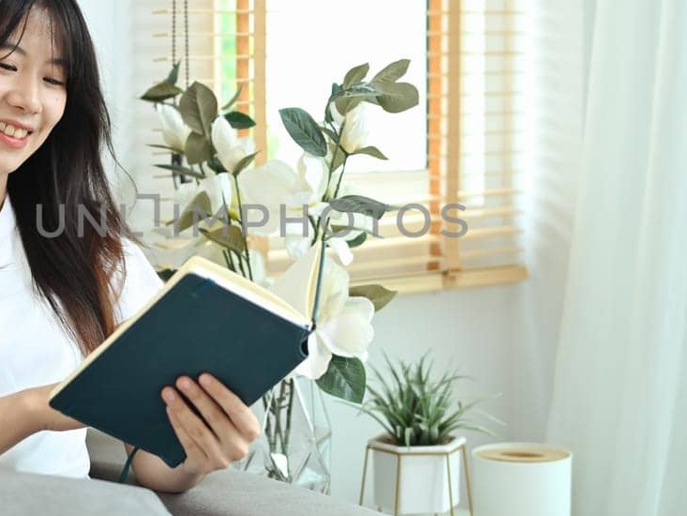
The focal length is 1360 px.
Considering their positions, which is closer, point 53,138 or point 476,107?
point 53,138

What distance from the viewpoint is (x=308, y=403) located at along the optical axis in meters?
2.39

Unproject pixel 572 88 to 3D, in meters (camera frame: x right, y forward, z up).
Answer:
(0.45, 2.73, 0.34)

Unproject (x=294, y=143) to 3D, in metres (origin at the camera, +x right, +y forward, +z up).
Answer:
(-0.08, 2.25, 0.19)

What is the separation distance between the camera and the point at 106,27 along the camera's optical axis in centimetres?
218

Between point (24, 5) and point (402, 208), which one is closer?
point (24, 5)

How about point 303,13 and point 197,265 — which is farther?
point 303,13

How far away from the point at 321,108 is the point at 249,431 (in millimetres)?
1144

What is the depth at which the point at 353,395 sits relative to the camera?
1947 millimetres

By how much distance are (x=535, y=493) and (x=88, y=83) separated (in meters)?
0.97

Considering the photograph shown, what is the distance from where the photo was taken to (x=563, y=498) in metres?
2.20

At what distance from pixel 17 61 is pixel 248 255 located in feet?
1.68

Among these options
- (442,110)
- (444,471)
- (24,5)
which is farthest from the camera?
(442,110)

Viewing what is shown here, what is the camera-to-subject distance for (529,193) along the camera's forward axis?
9.17ft

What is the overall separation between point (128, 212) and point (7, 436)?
0.79m

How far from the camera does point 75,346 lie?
1.68 m

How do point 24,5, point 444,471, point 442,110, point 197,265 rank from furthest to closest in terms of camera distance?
point 442,110, point 444,471, point 24,5, point 197,265

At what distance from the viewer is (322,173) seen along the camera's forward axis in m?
1.97

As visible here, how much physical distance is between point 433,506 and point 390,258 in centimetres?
58

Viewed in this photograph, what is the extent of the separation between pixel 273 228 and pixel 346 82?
270 mm

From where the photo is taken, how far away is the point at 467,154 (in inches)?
106

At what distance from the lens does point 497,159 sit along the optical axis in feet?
9.07

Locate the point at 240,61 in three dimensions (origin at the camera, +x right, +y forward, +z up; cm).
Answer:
(-18, 236, 34)
